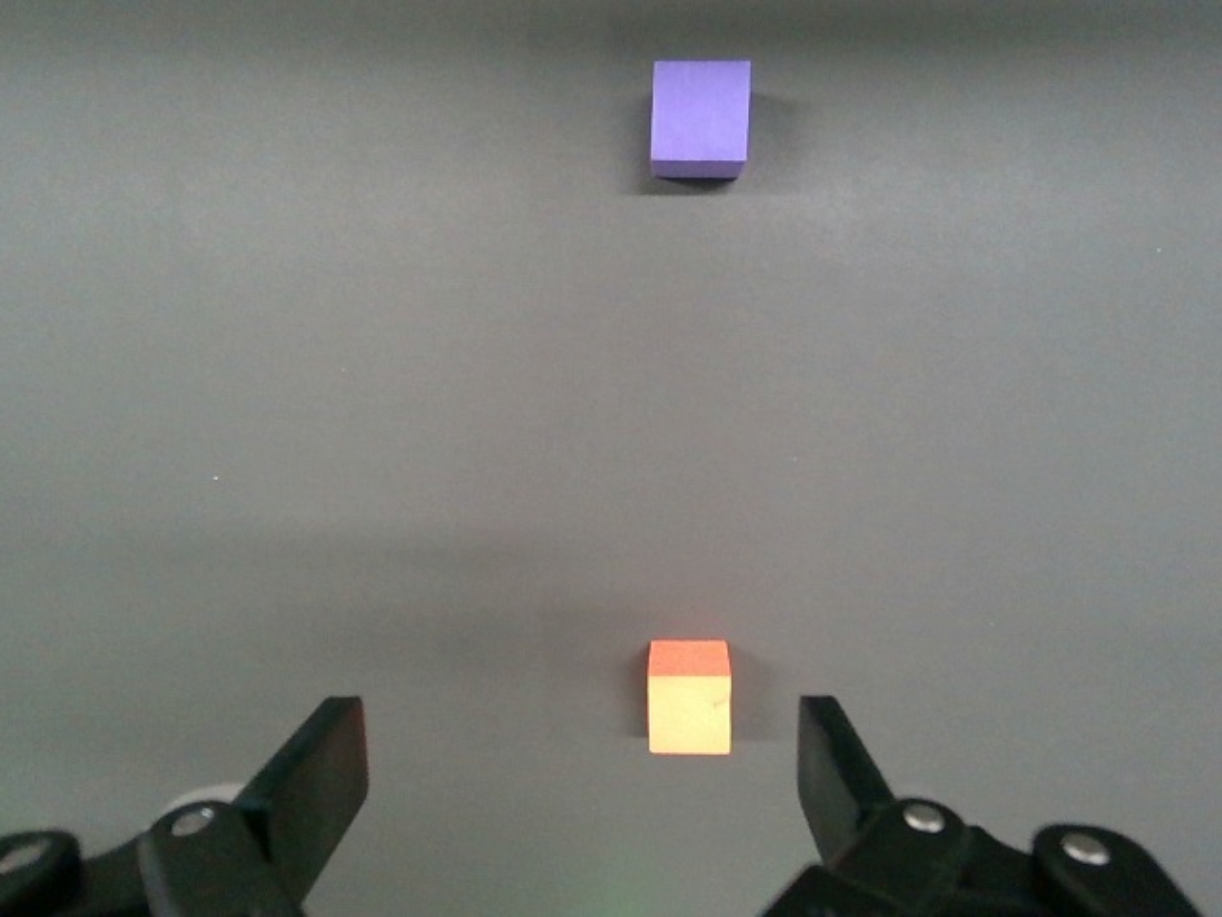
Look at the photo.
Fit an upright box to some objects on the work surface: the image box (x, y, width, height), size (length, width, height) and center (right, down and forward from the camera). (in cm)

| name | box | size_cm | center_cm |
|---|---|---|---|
| orange cube | [647, 640, 84, 115] | [6.9, 5.8, 5.5] | [6.1, 18.0, 57.0] |

